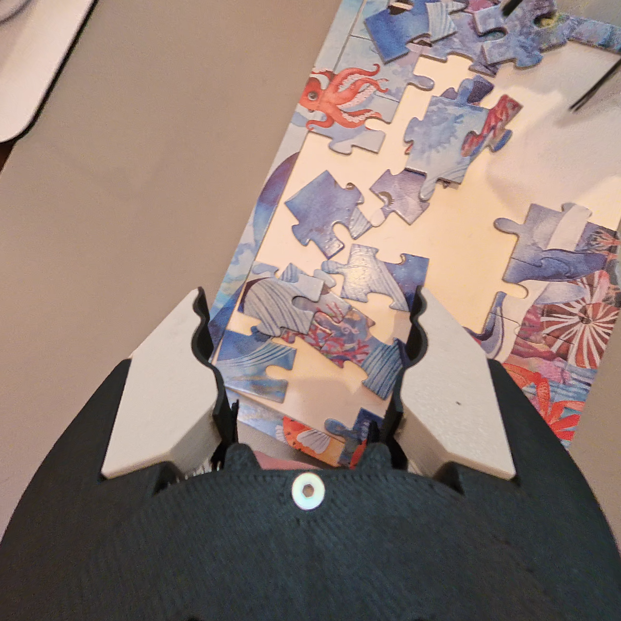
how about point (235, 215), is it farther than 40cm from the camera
No

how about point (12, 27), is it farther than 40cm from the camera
No

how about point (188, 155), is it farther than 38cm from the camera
No

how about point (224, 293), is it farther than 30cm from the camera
No

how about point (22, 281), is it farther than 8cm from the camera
Yes

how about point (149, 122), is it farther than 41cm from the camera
No

